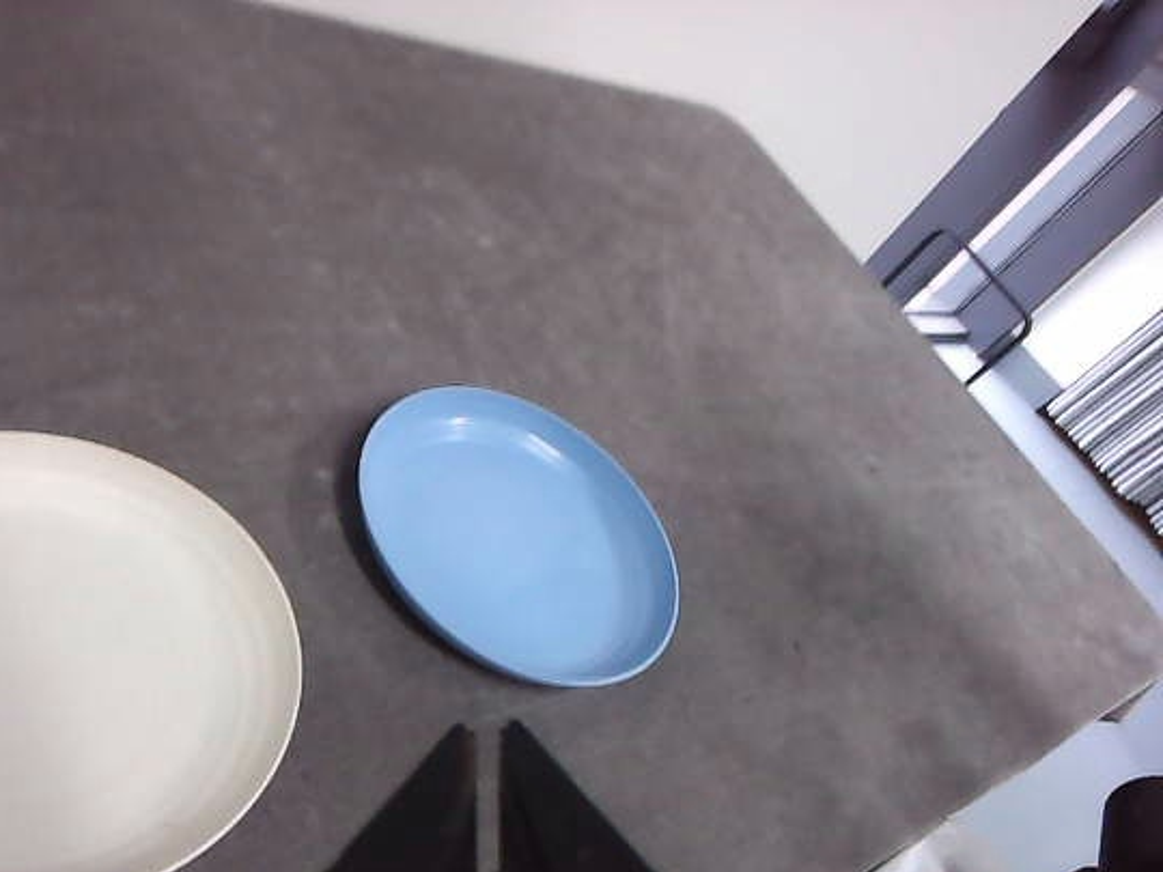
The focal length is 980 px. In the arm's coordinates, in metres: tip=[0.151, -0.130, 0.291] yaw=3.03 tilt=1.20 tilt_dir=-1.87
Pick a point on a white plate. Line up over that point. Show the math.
White plate: pixel (9, 657)
Going straight down, the gripper lands: below the image
Gap right in the image ~ -0.084 m
Gap up in the image ~ 0.170 m
Image right, in the arm's axes = (cos(yaw), sin(yaw)) = (cos(3.03), sin(3.03)) = (-0.994, 0.111)
Image up, in the arm's axes = (-sin(yaw), cos(yaw)) = (-0.111, -0.994)
Move = gap right * image right + gap up * image up = -0.084 * (-0.994, 0.111) + 0.170 * (-0.111, -0.994) = (0.065, -0.178) m
New position = tip + move = (0.151, -0.130) + (0.065, -0.178) = (0.216, -0.308) m
Length of the move = sqrt(0.065**2 + (-0.178)**2) = 0.189 m
Lined up before the move (within 0.02 m)? 0.189 >= 0.02, so no
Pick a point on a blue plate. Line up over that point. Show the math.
Blue plate: pixel (517, 532)
Going straight down, the gripper lands: below the image
Gap right in the image ~ 0.138 m
Gap up in the image ~ 0.325 m
Image right, in the arm's axes = (cos(yaw), sin(yaw)) = (cos(3.03), sin(3.03)) = (-0.994, 0.111)
Image up, in the arm's axes = (-sin(yaw), cos(yaw)) = (-0.111, -0.994)
Move = gap right * image right + gap up * image up = 0.138 * (-0.994, 0.111) + 0.325 * (-0.111, -0.994) = (-0.173, -0.308) m
New position = tip + move = (0.151, -0.130) + (-0.173, -0.308) = (-0.022, -0.438) m
Length of the move = sqrt((-0.173)**2 + (-0.308)**2) = 0.353 m
Lined up before the move (within 0.02 m)? 0.353 >= 0.02, so no
